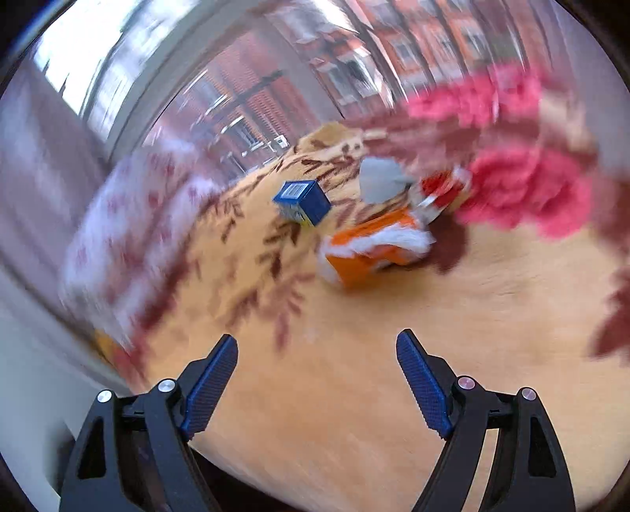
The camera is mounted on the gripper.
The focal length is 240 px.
I'd like the distance from the camera to the spot at pixel 370,324.
A: 0.224 metres
B: 0.127 metres
C: 0.072 metres
D: 0.041 metres
-> A
For this image, determine the depth of the spot at pixel 330,125.
A: 1.041 metres
B: 0.499 metres
-> B
Of the two, the spot at pixel 125,171 and the spot at pixel 371,432, which is closest to the camera?
A: the spot at pixel 125,171
B: the spot at pixel 371,432
-> B
distance camera the spot at pixel 357,291
A: 0.157 metres
B: 0.057 metres
C: 0.260 metres
D: 0.095 metres
-> C
Less than 0.3 metres from the camera: is that where the spot at pixel 145,230 is?
A: Yes
B: No
-> B
Guess how far the spot at pixel 130,159 is from the lens.
A: 1.377 metres
B: 0.504 metres
C: 0.305 metres
D: 0.833 metres
-> B
Could you work out the distance between the spot at pixel 125,171 and the spot at pixel 130,159?
A: 0.033 metres
B: 0.022 metres
C: 0.014 metres
D: 0.049 metres
-> D
Estimate the true distance between the spot at pixel 371,432 and the spot at pixel 145,230.
A: 0.657 metres
B: 0.305 metres
-> A
